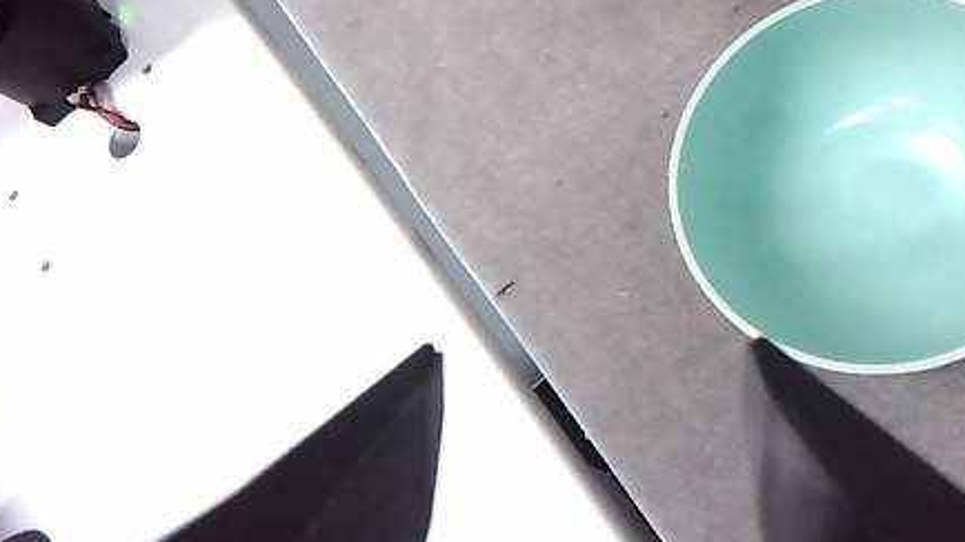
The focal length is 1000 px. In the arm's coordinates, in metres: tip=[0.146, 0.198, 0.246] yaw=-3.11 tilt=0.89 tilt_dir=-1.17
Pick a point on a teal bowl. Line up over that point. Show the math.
Teal bowl: pixel (886, 169)
Going straight down, the gripper lands at: (885, 518)
Error right in the picture ≈ 0.016 m
Error up in the picture ≈ 0.111 m
Picture right, in the arm's axes = (cos(yaw), sin(yaw)) = (cos(-3.11), sin(-3.11)) = (-1.000, -0.032)
Picture up, in the arm's axes = (-sin(yaw), cos(yaw)) = (0.032, -1.000)
Move = error right * picture right + error up * picture up = 0.016 * (-1.000, -0.032) + 0.111 * (0.032, -1.000) = (-0.012, -0.112) m
Goal = tip + move = (0.146, 0.198) + (-0.012, -0.112) = (0.134, 0.086) m
Distance to move = sqrt((-0.012)^2 + (-0.112)^2) = 0.113 m
Lined up already (within 0.02 m)? 0.113 >= 0.02, so no
